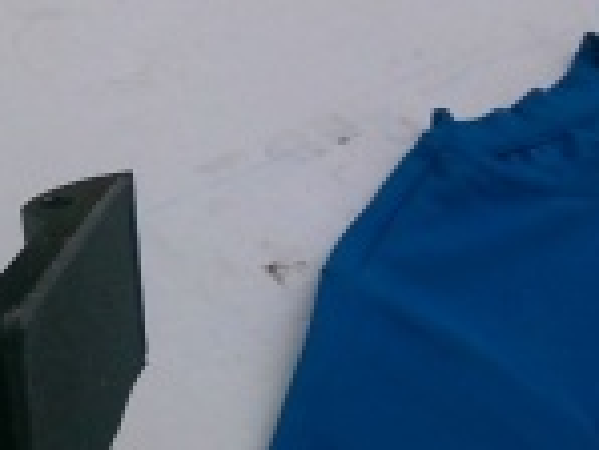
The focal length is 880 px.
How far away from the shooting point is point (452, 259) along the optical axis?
0.886 feet

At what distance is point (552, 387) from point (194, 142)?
0.458 ft

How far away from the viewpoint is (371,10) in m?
0.400

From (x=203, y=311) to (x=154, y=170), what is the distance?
6.2cm

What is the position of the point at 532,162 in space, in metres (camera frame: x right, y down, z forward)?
(0.086, -0.023, 0.320)

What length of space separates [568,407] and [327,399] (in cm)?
6.8

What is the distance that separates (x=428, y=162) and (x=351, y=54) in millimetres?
82

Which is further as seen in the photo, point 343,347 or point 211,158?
point 211,158

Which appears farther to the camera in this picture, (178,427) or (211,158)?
(211,158)

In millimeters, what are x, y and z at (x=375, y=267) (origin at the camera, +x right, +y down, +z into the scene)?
(23, 13, 260)

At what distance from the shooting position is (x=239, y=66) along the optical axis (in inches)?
13.30

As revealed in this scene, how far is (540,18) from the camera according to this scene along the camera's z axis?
430 mm

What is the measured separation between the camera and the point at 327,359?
8.94 inches

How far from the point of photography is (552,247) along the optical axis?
0.937 ft

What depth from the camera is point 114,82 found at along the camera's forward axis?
1.028 ft

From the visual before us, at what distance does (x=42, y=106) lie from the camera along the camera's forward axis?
294 millimetres

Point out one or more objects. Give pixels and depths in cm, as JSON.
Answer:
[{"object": "shirt", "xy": [556, 427], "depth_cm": 22.7}]

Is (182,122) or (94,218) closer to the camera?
(94,218)
